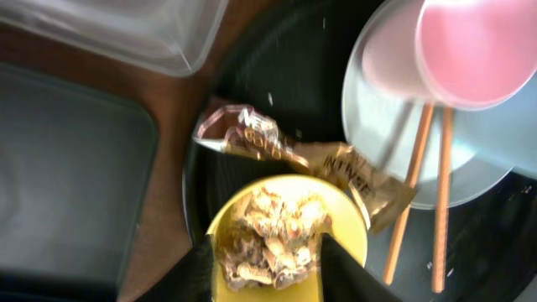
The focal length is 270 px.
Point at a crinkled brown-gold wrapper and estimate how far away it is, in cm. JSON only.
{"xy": [236, 131], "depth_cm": 19.8}
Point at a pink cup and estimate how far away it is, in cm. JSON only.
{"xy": [450, 50], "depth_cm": 16.6}
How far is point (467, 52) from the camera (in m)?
0.17
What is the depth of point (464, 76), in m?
0.16
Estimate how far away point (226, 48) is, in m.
0.21
